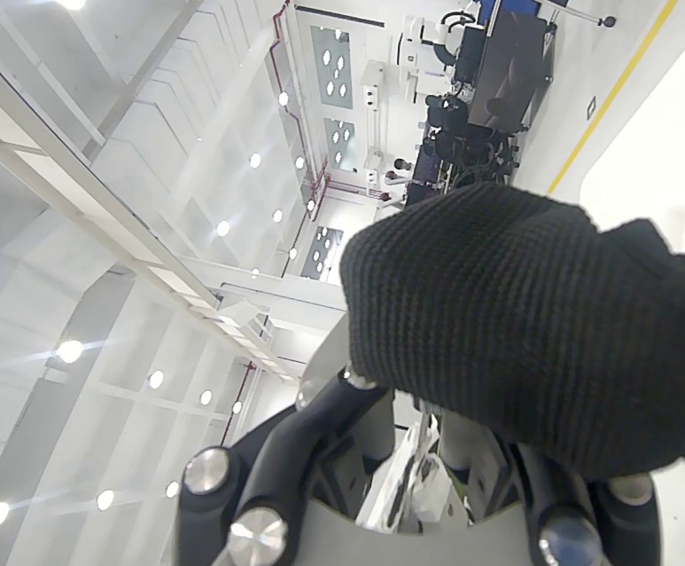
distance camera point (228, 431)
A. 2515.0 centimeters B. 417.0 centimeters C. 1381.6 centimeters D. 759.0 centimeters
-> D
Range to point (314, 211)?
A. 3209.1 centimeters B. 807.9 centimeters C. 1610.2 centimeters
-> B
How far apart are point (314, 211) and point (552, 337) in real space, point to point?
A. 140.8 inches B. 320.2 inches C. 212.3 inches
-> B
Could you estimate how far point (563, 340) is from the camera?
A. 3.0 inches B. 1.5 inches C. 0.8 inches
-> A
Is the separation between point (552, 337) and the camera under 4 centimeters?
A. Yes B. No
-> B
